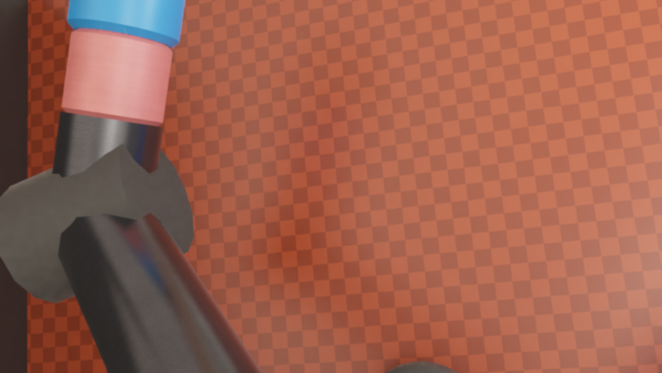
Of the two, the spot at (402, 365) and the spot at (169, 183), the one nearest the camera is the spot at (169, 183).
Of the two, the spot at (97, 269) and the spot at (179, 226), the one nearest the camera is the spot at (97, 269).
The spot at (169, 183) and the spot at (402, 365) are 26.4 centimeters apart.
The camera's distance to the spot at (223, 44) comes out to 68.7 centimeters.
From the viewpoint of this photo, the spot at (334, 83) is 64.8 centimeters away.
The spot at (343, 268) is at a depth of 61.8 centimeters.
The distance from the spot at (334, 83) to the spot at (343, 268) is 18.5 centimeters.
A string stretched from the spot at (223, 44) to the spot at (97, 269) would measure 37.9 centimeters.
